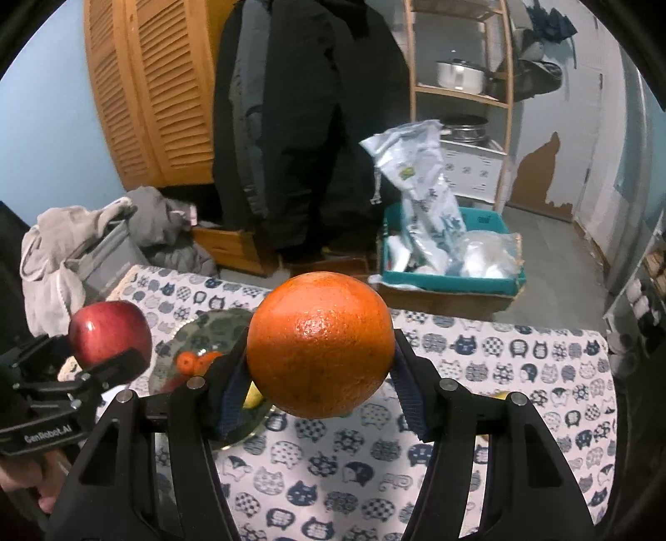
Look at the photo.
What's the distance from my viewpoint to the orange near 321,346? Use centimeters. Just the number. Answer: 8.0
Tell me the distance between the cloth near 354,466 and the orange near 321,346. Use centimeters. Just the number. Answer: 28.7
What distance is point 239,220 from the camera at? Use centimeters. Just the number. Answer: 70.8
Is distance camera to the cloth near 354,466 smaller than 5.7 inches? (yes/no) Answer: No.
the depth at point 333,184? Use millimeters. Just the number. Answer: 637
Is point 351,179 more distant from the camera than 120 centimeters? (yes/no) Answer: No.
